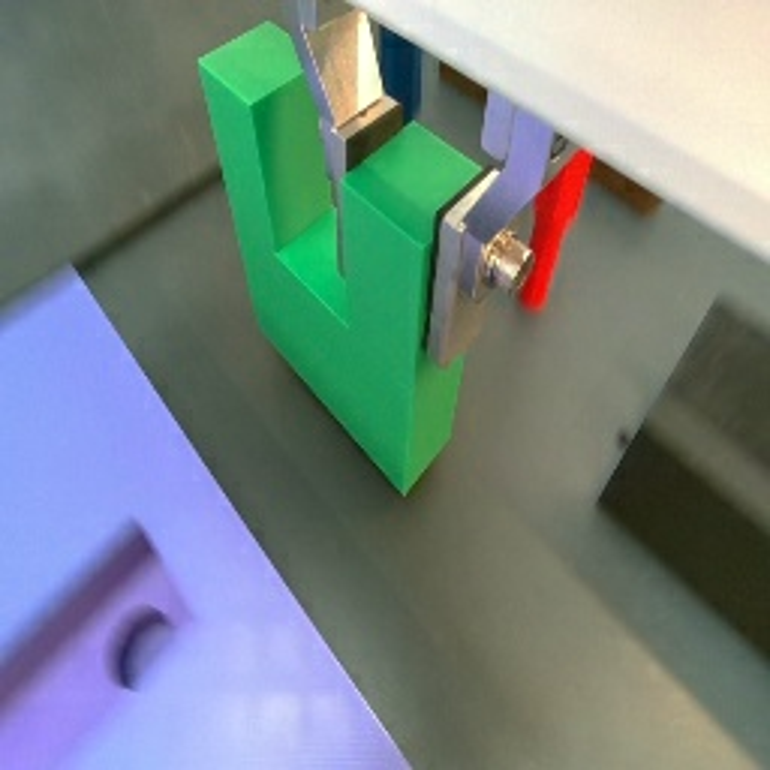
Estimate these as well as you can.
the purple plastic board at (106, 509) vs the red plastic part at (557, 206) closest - the purple plastic board
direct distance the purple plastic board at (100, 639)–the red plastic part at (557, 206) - 220 mm
